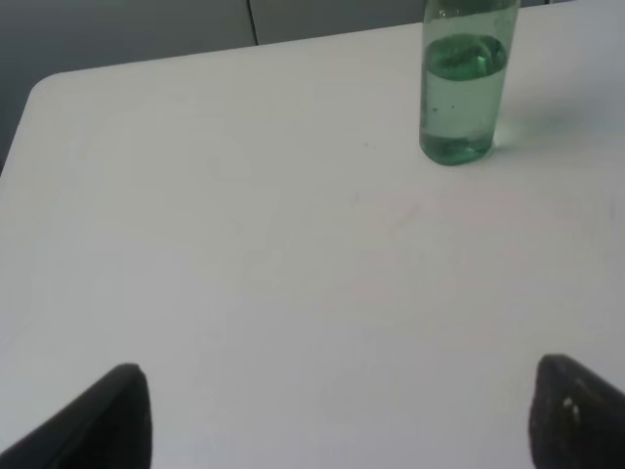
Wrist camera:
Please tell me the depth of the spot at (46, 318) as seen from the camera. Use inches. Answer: roughly 15.7 in
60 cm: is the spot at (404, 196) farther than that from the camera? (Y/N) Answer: N
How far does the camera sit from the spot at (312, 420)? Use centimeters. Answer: roughly 33.5 cm
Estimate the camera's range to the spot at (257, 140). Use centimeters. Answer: roughly 49.8 cm
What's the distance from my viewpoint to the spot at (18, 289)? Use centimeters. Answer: roughly 41.7 cm
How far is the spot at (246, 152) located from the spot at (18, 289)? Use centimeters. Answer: roughly 19.7 cm
